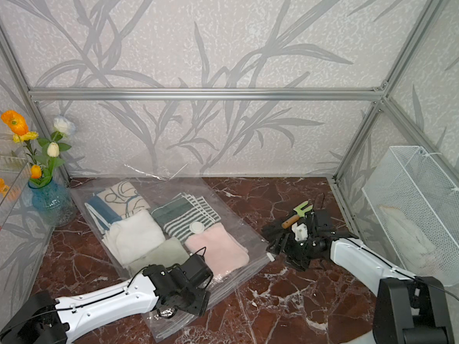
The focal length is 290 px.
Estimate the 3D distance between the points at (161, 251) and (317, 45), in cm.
80.7
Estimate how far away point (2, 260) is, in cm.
86.2
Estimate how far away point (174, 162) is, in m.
1.214
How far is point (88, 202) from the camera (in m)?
1.104
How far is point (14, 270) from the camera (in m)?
0.928
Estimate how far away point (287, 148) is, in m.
1.180
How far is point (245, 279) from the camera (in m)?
0.925
